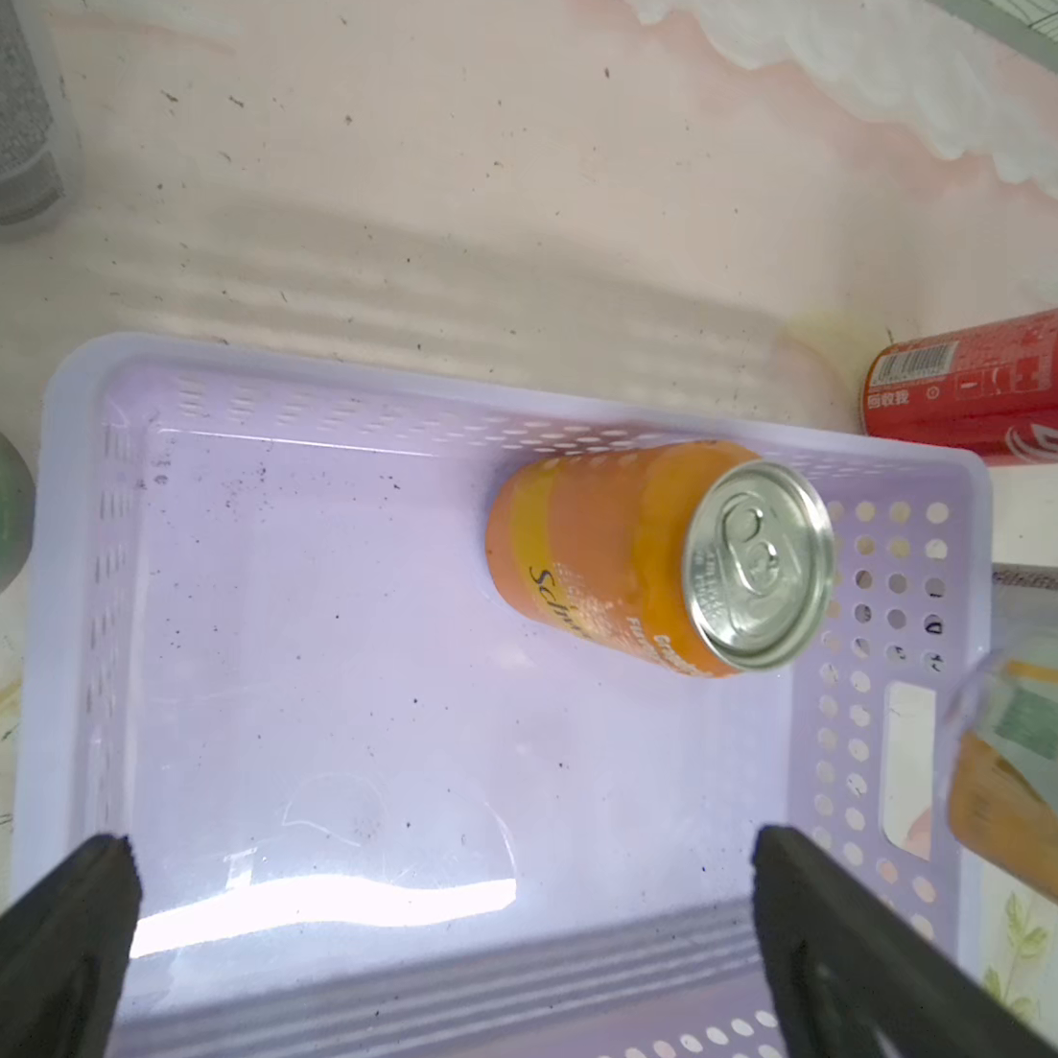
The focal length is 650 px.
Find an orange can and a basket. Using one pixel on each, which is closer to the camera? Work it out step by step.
Orange can: at (669, 552), depth ≈ 16.9 cm
Basket: at (438, 811), depth ≈ 26.4 cm
Compare the depths: 16.9 < 26.4
Closer: orange can
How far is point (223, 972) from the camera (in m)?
0.234
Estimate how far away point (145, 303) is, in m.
0.228
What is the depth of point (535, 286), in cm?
28.4
